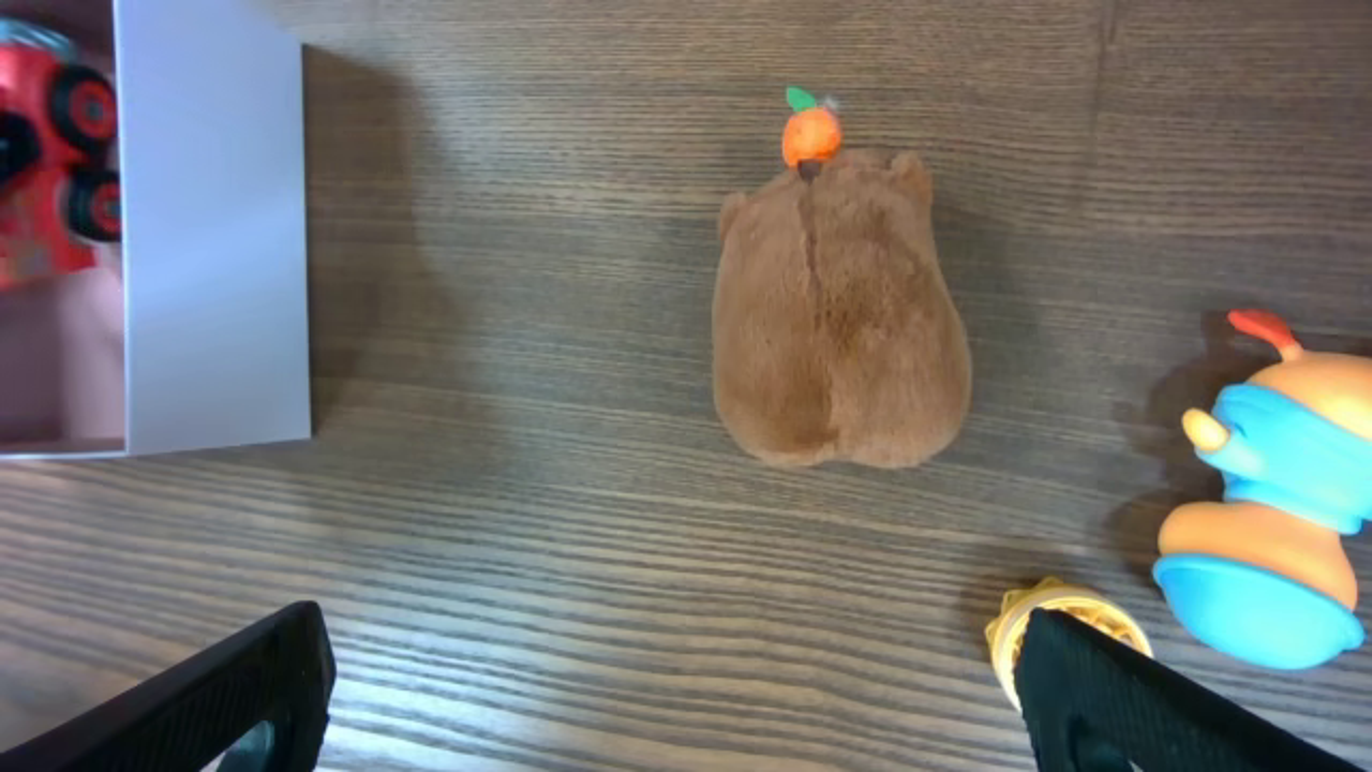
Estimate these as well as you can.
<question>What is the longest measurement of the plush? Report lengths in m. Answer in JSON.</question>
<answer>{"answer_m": 0.105}</answer>
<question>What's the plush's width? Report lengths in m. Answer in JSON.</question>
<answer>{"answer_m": 0.074}</answer>
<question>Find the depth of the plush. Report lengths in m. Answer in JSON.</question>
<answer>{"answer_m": 0.198}</answer>
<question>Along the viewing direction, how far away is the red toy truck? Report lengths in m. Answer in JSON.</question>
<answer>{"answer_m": 0.297}</answer>
